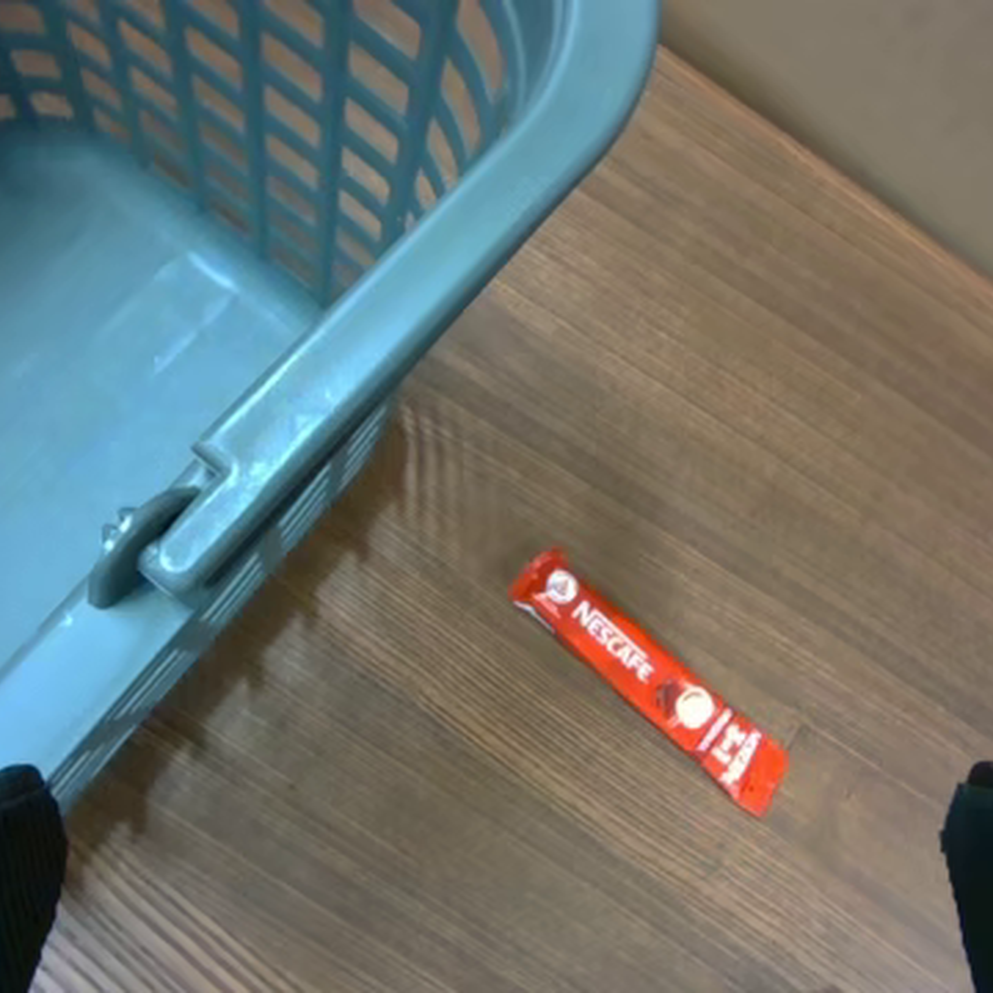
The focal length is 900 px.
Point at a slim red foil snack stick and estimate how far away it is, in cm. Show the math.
Pixel: (743, 759)
Endpoints: (527, 567), (774, 787)
Apparent size = sqrt((774 - 527)**2 + (787 - 567)**2) = 331 px
Actual size ~ 15.6 cm
Distance = focal length * actual size / apparent size = 900 * 15.6 / 331 = 42.4 cm
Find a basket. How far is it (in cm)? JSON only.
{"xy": [62, 249], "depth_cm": 41.6}
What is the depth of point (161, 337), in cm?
41.4
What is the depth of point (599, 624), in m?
0.423
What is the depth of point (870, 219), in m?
0.518
